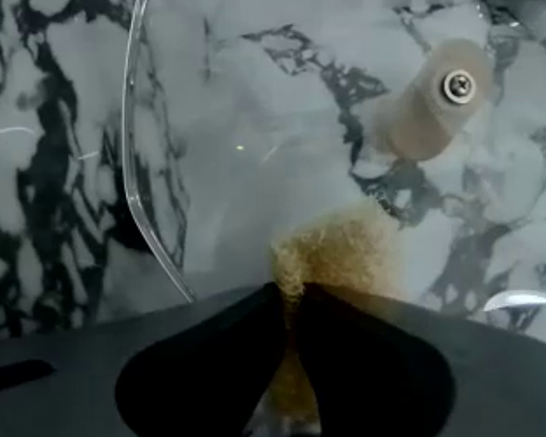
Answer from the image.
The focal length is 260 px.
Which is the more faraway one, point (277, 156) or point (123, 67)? Point (277, 156) is the more distant one.
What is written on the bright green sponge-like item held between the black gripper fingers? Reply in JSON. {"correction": "The sponge-like item between the black fingers is yellowish tan, not bright green, and no writing is visible on it."}
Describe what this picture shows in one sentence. Black gripper fingers hold a tan, spongy item over a clear, glass-like panel with a screwed-on beige knob, on a surface with a black and white marble pattern.
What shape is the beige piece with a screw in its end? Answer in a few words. A short, rounded cylinder
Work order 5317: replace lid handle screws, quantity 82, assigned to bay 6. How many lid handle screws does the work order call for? The work order calls for 82 lid handle screws.
